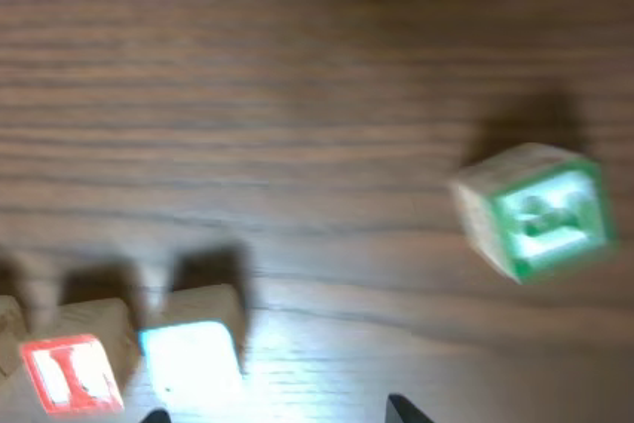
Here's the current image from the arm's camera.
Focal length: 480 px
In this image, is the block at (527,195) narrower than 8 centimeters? yes
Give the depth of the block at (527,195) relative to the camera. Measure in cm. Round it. Depth: 14 centimeters.
